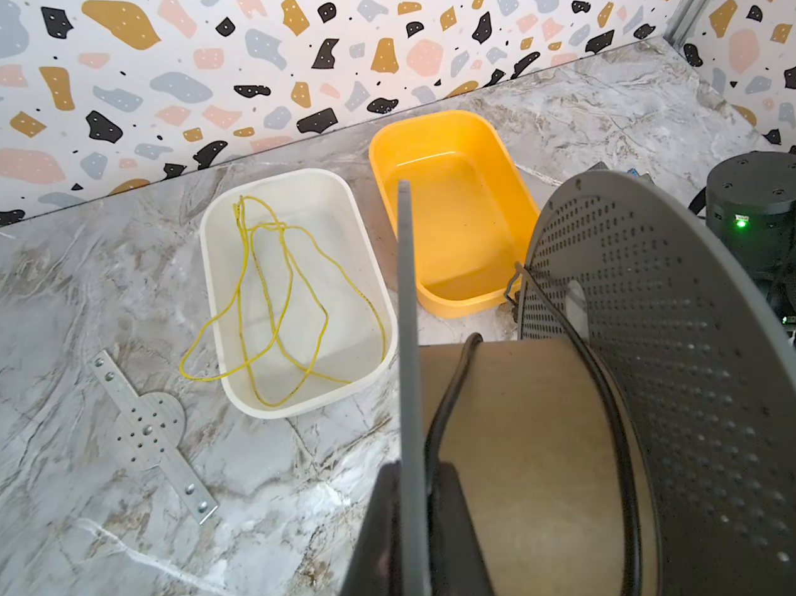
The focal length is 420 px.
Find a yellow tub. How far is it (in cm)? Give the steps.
Position in the image: (475, 206)
Opposite edges: (427, 115), (497, 304)
Apparent size = √((497 − 427)² + (304 − 115)²) = 202 px
Real size ≈ 24.7 cm
Distance = focal length × real size / apparent size = 420 × 24.7 / 202 = 51.4 cm
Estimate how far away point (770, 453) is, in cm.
7.2
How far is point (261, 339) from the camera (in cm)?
45.4
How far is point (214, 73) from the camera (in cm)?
49.2
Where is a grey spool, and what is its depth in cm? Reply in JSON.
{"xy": [764, 520], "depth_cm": 7.4}
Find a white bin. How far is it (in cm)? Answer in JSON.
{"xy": [311, 198], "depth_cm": 51.5}
